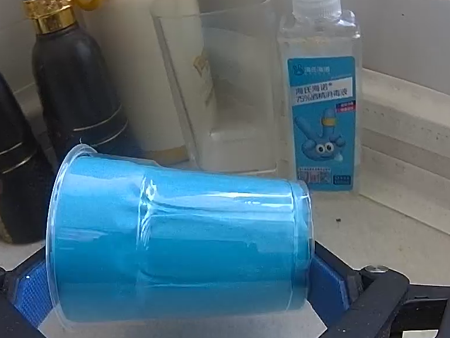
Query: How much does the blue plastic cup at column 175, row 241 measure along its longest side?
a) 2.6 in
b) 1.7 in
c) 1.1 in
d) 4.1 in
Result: a
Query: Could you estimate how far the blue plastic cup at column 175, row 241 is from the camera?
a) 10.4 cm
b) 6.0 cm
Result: a
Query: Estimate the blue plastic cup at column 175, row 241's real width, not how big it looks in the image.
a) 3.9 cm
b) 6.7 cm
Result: a
